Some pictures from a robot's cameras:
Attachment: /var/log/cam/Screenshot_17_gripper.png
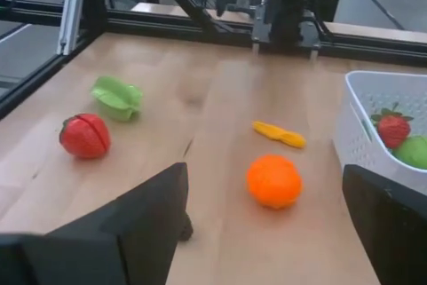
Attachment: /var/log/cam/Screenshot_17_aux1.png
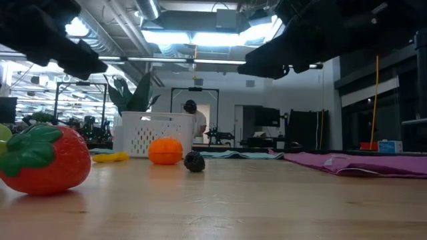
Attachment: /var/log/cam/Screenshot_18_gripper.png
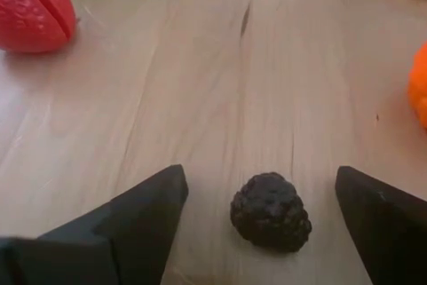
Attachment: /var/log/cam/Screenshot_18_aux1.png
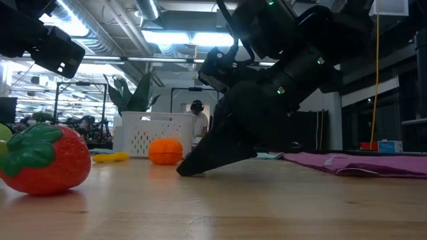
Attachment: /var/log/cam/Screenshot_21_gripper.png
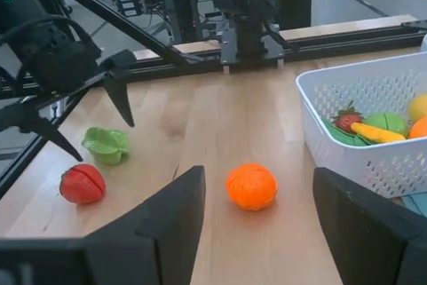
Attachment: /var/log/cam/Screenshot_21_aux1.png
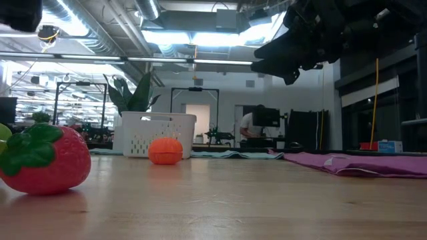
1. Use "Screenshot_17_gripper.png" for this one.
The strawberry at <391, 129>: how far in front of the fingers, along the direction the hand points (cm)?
About 20.7 centimeters, forward only.
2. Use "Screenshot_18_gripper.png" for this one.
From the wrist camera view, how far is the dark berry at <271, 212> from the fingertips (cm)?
My estimate: 2.0 centimeters.
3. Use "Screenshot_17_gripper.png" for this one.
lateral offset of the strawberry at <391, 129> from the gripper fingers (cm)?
Estimate: 16.3 centimeters to the right.
